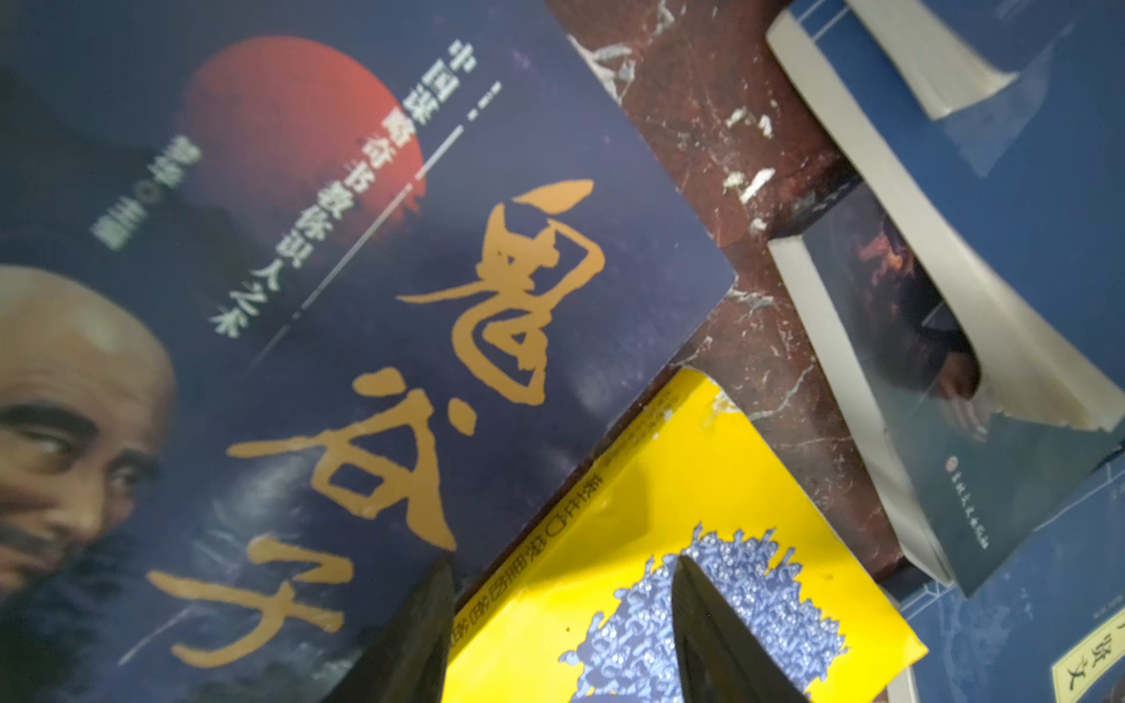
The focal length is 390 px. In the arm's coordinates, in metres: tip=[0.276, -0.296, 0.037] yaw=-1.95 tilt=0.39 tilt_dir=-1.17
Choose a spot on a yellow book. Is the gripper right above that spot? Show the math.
Yellow book: at (640, 487)
Going straight down, the gripper lands at: (552, 547)
Offset right in the picture: about 0.024 m
Offset up in the picture: about 0.013 m
Picture right, in the arm's axes = (cos(yaw), sin(yaw)) = (cos(-1.95), sin(-1.95)) = (-0.370, -0.929)
Picture up, in the arm's axes = (-sin(yaw), cos(yaw)) = (0.929, -0.370)
Move = offset right * picture right + offset up * picture up = 0.024 * (-0.370, -0.929) + 0.013 * (0.929, -0.370) = (0.003, -0.027) m
New position = tip + move = (0.276, -0.296) + (0.003, -0.027) = (0.279, -0.323) m
Distance to move = sqrt(0.003^2 + (-0.027)^2) = 0.027 m
Lined up (within 0.02 m)? 0.027 >= 0.02, so no
